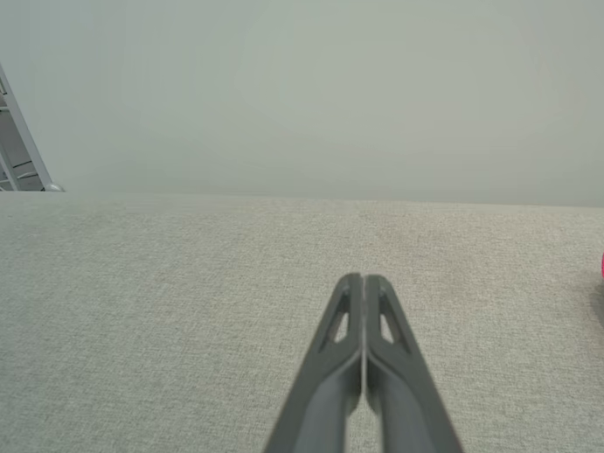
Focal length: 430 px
Q1. Give me the depth of the spot at pixel <516, 12>.
A) 0.160 metres B) 0.518 metres C) 0.350 metres D) 0.237 metres
A1. B

Q2. Which is further into the scene, the spot at pixel <10, 82> or the spot at pixel <286, 148>?
A) the spot at pixel <10, 82> B) the spot at pixel <286, 148>
A2. A

Q3. From the spot at pixel <10, 82>, how far is the spot at pixel <359, 55>?
A) 1.380 metres B) 0.308 metres C) 0.652 metres D) 0.146 metres
A3. C

Q4. distance from the spot at pixel <516, 12> to the spot at pixel <185, 128>?
A) 0.537 metres B) 1.986 metres C) 1.033 metres
A4. A

Q5. Where along the depth axis is the spot at pixel <588, 170>, counting from the camera?
A) 0.893 metres B) 2.110 metres C) 1.373 metres D) 0.581 metres
A5. D

Q6. What's the distance from my viewpoint to the spot at pixel <185, 128>?
A) 0.767 metres B) 0.429 metres C) 1.373 metres
A6. A

Q7. How much distance separates the camera from the spot at pixel <584, 191>?
A) 0.598 metres B) 0.335 metres
A7. A

Q8. Depth estimate for the spot at pixel <359, 55>, please.
A) 0.277 metres B) 0.610 metres C) 0.411 metres D) 0.187 metres
A8. B

